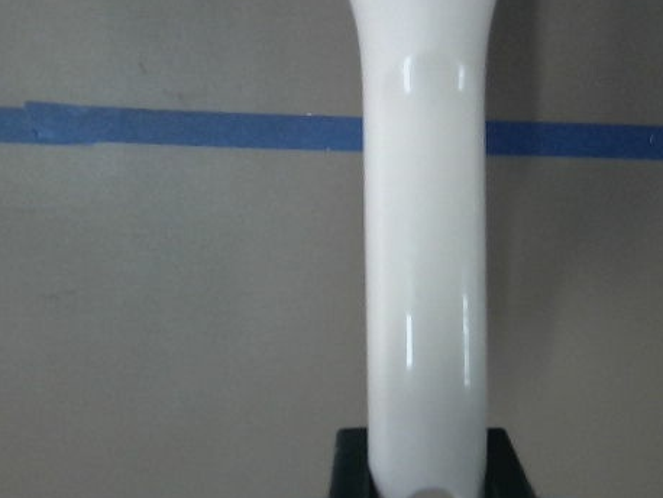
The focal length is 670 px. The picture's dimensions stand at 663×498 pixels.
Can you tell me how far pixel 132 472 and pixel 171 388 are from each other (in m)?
0.04

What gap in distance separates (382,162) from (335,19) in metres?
0.06

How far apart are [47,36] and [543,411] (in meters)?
0.19

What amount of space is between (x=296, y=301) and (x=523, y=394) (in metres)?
0.08

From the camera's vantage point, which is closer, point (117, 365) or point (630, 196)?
point (630, 196)

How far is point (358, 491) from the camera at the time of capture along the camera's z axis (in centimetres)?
13.0

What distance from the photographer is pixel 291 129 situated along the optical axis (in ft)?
0.60

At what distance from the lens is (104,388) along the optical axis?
8.68 inches

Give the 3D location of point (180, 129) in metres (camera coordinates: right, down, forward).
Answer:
(-0.041, -0.033, 0.185)

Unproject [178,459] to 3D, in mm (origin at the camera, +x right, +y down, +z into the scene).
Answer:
(-51, 71, 231)

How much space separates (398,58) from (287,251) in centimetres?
8.7

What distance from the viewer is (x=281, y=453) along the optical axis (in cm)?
23.0

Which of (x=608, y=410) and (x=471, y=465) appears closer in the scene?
(x=471, y=465)

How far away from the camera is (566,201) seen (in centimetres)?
19.1

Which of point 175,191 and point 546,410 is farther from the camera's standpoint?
point 546,410

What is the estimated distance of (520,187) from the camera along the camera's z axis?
0.19 metres

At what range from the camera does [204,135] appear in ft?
0.61

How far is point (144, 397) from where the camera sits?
22.2 centimetres

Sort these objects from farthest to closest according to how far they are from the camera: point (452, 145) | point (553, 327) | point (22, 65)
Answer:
point (553, 327) > point (22, 65) > point (452, 145)

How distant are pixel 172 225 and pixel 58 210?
3.2cm

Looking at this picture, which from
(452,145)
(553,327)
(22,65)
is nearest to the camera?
(452,145)

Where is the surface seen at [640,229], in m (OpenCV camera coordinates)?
(0.092, -0.006, 0.194)

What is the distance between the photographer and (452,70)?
0.12 metres
